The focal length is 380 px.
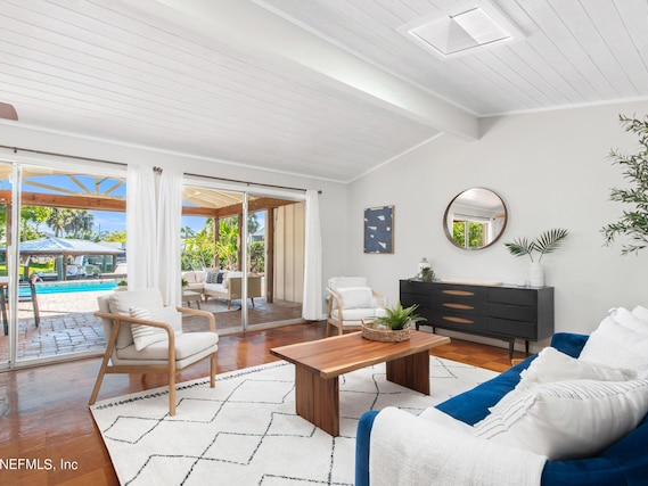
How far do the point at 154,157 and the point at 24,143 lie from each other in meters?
1.25

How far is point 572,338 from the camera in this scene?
256 centimetres

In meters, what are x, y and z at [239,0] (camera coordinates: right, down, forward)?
(-0.53, -1.52, 2.36)

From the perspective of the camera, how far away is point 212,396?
9.87 ft

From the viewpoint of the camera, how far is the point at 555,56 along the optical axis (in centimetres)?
298

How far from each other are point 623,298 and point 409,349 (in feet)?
8.25

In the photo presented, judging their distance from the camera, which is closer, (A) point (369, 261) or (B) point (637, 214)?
(B) point (637, 214)

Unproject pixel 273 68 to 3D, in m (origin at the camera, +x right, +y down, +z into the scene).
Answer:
(-0.43, -1.50, 3.26)

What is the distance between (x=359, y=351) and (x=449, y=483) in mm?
1825

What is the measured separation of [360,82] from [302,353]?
87.8 inches

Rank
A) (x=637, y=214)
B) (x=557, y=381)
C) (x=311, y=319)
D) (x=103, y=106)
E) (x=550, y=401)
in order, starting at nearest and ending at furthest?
(x=550, y=401) → (x=557, y=381) → (x=637, y=214) → (x=103, y=106) → (x=311, y=319)

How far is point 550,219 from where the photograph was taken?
422cm

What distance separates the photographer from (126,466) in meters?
2.05

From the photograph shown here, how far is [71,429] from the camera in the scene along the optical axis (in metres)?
2.48

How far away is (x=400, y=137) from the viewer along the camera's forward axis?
5124 mm

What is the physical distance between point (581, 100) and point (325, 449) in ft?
13.5

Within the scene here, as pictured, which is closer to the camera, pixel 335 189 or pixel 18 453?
pixel 18 453

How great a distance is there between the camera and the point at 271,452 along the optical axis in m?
2.20

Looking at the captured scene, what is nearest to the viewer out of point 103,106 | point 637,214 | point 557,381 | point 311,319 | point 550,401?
point 550,401

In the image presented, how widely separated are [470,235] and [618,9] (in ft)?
9.37

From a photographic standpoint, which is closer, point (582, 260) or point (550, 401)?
point (550, 401)

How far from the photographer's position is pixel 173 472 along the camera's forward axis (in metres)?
1.99

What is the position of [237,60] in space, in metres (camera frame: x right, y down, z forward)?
(-0.71, -1.50, 3.10)
